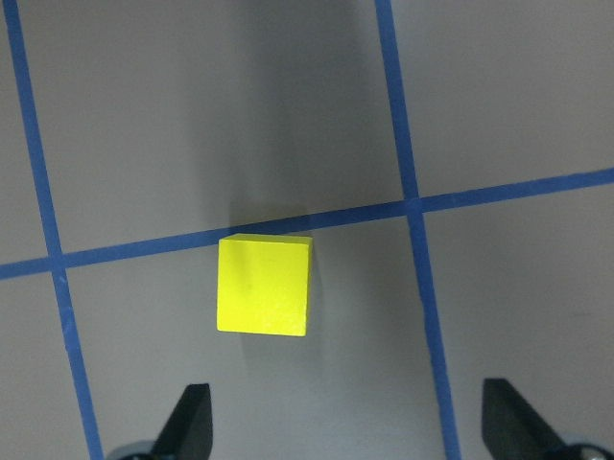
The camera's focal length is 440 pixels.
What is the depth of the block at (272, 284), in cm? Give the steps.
Real size ≈ 5.0 cm
Endpoints: (218, 281), (308, 286)
Apparent size = sqrt((308 - 218)^2 + (286 - 281)^2) = 90 px
Depth = focal length * real size / apparent size = 440 * 5.0 / 90 = 24.4 cm
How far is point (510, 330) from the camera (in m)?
0.287
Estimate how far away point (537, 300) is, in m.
0.285
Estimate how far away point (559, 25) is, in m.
0.275
